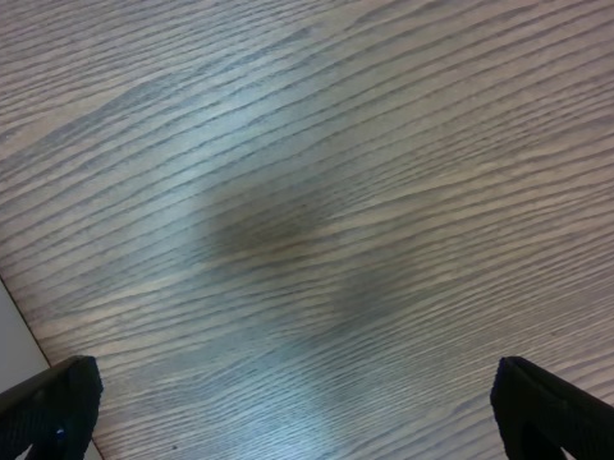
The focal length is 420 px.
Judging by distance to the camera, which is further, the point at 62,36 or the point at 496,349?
the point at 496,349

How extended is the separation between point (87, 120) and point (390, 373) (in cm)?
26.4

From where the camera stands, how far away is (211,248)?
0.271m

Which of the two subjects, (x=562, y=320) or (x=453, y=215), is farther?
(x=562, y=320)

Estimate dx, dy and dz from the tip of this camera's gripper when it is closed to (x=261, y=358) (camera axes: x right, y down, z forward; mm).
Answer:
(-27, 54, 191)

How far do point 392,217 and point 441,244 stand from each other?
41mm

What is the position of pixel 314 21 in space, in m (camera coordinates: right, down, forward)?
(0.004, -0.131, 0.258)

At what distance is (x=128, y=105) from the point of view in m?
0.251

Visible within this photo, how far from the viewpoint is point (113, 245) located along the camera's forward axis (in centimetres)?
26.3

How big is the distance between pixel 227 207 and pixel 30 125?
0.427 feet

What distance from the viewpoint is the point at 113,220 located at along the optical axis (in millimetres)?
260

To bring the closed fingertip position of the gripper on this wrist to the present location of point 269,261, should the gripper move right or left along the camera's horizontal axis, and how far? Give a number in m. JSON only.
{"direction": "left", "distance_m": 0.021}

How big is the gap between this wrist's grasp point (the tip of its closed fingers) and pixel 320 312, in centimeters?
19.3

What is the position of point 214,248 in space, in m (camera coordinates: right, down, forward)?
(-0.061, 0.012, 0.271)

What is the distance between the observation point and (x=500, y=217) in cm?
29.2

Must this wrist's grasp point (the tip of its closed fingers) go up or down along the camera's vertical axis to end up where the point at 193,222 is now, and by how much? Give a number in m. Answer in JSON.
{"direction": "up", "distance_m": 0.039}

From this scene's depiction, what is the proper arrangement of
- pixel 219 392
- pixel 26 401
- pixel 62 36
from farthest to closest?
1. pixel 219 392
2. pixel 62 36
3. pixel 26 401

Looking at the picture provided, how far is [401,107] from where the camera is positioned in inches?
10.73

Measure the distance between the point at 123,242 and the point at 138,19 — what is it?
0.452 feet

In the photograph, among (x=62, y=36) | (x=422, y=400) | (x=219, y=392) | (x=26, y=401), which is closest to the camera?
(x=26, y=401)

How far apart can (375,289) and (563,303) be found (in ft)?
0.464

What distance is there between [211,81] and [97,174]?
0.093m

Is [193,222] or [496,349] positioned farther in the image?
[496,349]

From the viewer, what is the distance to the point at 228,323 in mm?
279

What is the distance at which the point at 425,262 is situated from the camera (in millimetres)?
290

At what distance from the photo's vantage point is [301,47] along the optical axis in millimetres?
259

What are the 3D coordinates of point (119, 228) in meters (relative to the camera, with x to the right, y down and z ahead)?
(-0.121, -0.001, 0.261)
